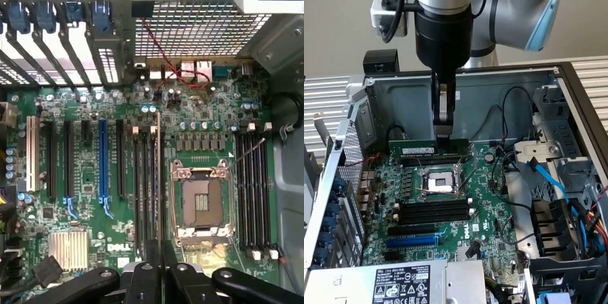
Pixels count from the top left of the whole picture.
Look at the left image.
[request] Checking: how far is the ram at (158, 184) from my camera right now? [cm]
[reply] 29.4
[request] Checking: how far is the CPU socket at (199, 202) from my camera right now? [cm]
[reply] 29.9
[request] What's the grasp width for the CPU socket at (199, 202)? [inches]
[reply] 3.0
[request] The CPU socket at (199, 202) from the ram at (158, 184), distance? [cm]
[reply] 5.6
